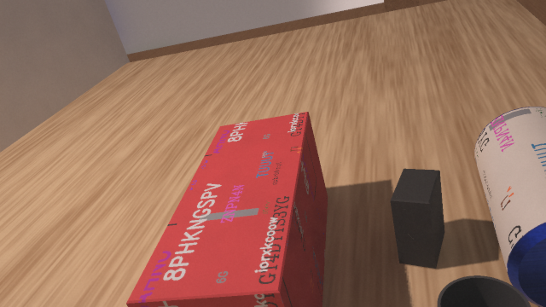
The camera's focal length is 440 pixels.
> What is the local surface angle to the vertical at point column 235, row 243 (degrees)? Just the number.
90
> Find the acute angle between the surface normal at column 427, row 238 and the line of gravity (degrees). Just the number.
90
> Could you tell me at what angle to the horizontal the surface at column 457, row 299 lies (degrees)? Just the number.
89
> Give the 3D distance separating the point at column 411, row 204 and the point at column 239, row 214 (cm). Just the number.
10
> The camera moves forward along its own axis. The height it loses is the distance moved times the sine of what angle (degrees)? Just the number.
28
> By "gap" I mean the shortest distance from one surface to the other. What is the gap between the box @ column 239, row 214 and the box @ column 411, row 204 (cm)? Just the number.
5
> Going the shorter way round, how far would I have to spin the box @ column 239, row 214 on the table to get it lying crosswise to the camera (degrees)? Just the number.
82
